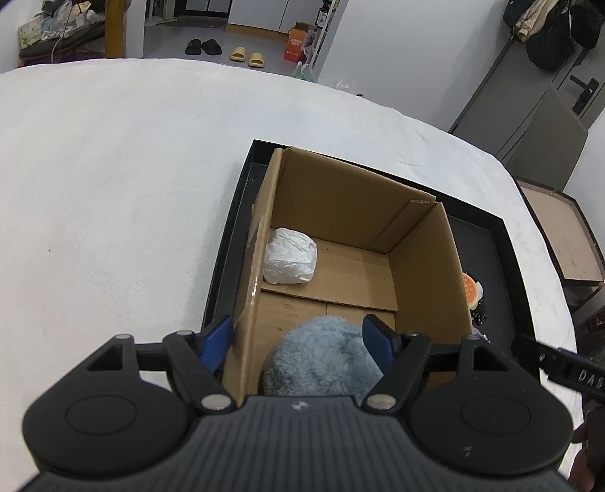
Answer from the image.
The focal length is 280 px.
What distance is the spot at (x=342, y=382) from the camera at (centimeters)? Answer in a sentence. I'd say 13.7 centimetres.
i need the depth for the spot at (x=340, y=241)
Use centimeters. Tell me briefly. 27.8 centimetres or so.
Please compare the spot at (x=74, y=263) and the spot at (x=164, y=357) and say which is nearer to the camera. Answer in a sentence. The nearer one is the spot at (x=164, y=357).
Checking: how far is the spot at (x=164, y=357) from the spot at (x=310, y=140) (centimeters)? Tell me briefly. 38.4 centimetres
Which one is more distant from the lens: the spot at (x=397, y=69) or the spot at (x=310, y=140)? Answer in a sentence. The spot at (x=397, y=69), it's more distant.
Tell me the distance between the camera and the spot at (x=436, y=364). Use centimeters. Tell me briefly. Estimated at 9.0 centimetres.
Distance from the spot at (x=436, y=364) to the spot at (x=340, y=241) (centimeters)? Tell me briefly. Roughly 19.5 centimetres in a straight line.
